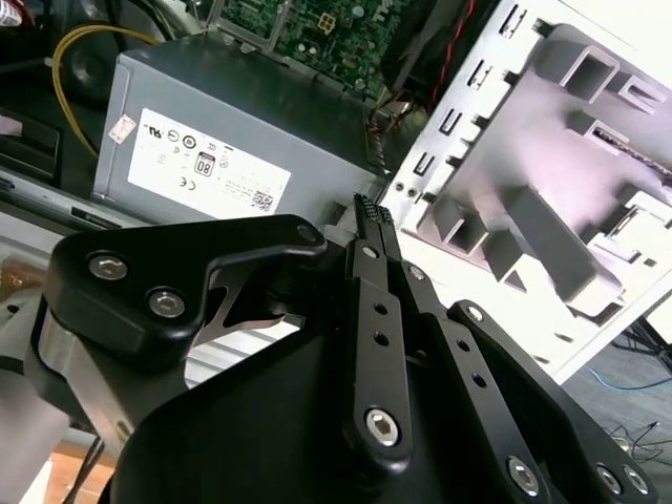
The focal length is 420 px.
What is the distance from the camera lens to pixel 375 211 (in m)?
0.158

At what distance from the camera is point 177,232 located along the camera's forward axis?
92mm

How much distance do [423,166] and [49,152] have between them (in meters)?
0.194

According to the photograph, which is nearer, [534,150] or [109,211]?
[109,211]

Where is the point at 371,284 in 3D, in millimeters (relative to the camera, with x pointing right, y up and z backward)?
(9, -9, -102)

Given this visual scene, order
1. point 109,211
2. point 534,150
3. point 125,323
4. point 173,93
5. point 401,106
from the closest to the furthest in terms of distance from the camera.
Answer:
point 125,323 → point 173,93 → point 109,211 → point 401,106 → point 534,150

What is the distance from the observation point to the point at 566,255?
29.1 centimetres

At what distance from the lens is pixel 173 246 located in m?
0.088

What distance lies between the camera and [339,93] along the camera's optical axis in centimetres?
33.4

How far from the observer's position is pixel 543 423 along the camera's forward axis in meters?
0.090

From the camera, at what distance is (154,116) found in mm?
202

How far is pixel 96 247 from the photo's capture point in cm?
7.8

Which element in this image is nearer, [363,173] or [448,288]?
[363,173]

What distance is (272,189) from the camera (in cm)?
22.0

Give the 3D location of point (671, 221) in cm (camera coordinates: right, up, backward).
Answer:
(30.9, 2.5, -37.8)

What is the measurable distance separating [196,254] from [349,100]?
276 mm

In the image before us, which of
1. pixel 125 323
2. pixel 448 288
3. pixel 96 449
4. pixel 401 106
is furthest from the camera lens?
pixel 96 449

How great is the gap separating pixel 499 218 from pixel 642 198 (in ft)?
0.395

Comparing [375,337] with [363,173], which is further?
[363,173]

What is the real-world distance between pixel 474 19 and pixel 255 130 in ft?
0.356

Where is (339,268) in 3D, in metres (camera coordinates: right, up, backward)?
(0.001, -0.006, -0.117)

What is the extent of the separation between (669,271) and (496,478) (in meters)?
0.484

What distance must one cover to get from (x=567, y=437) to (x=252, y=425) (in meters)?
0.064
